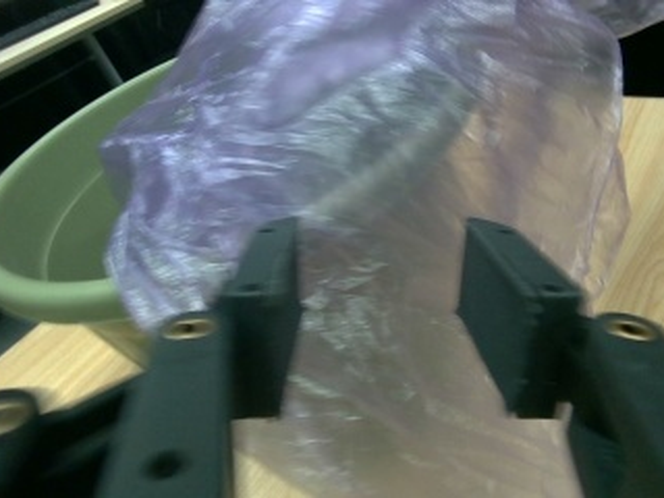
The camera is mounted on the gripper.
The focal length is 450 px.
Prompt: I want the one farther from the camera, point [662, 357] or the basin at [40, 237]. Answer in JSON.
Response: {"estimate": "basin at [40, 237]"}

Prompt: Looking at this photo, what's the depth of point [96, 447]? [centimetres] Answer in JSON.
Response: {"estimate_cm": 6.5}

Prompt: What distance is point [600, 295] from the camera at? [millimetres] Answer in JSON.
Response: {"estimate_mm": 294}

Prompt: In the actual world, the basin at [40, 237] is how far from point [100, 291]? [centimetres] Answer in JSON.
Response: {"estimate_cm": 11.9}

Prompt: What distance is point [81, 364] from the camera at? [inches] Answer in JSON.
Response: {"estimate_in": 15.8}

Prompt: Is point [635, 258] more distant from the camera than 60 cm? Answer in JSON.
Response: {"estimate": false}

